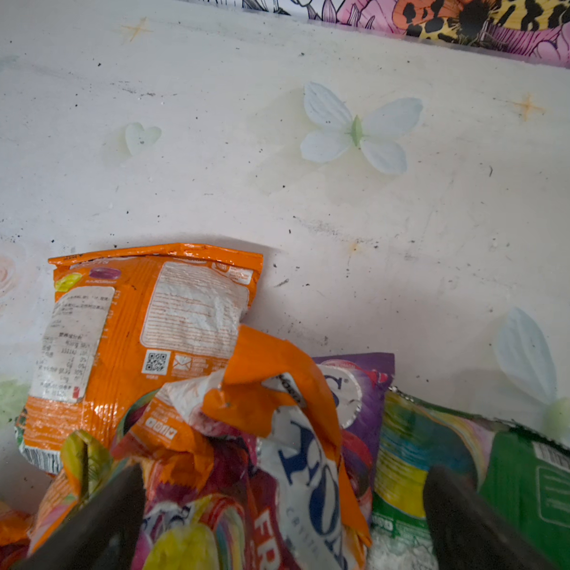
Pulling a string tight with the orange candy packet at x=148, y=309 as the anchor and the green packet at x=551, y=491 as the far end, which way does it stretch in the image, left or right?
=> right
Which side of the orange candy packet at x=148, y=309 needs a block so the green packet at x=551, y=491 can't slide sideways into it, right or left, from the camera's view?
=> right
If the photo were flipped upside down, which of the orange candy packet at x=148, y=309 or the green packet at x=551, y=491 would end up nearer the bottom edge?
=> the orange candy packet
